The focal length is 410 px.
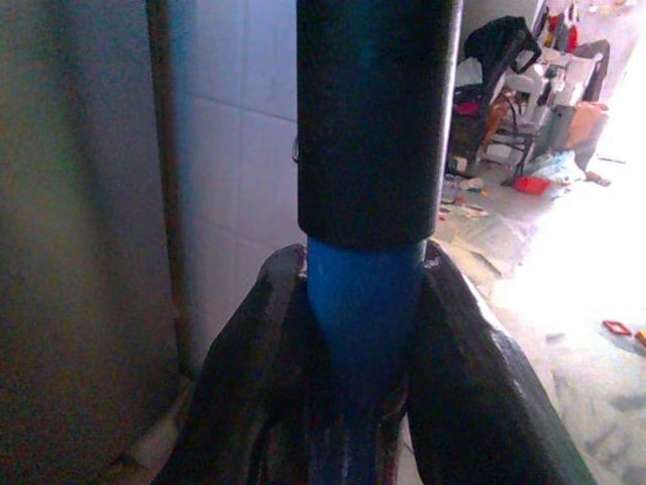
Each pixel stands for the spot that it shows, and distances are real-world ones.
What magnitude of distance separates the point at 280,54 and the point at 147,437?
79.4 centimetres

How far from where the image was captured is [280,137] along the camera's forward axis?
2.162ft

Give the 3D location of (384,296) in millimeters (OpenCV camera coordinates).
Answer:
(10, 10, 65)

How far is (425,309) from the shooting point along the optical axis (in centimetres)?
7.1

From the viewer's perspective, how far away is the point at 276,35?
1.983 ft

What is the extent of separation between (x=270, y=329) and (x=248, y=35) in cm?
65.8

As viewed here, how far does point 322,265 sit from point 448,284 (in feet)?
0.077

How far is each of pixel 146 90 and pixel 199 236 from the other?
30.6cm

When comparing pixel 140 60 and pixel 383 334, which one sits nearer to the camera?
pixel 383 334

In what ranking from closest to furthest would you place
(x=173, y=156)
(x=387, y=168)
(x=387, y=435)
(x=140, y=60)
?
(x=387, y=168)
(x=387, y=435)
(x=140, y=60)
(x=173, y=156)

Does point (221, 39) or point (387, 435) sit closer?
point (387, 435)

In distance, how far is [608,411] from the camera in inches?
44.59

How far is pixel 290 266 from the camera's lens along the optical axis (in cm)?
7.7

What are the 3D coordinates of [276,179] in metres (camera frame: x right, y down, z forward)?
(-0.079, -0.093, 0.690)

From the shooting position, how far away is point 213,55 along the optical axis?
2.205ft

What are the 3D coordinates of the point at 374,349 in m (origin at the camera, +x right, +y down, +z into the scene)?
(0.009, 0.019, 0.070)

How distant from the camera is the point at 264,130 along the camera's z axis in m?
0.670

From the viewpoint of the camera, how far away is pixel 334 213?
0.202 feet

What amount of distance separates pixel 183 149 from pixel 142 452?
24.61 inches

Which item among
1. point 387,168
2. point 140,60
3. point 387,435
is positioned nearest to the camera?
point 387,168

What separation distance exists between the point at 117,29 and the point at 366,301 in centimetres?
64.6

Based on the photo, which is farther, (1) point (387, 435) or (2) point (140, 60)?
(2) point (140, 60)

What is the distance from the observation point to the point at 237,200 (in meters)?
0.751
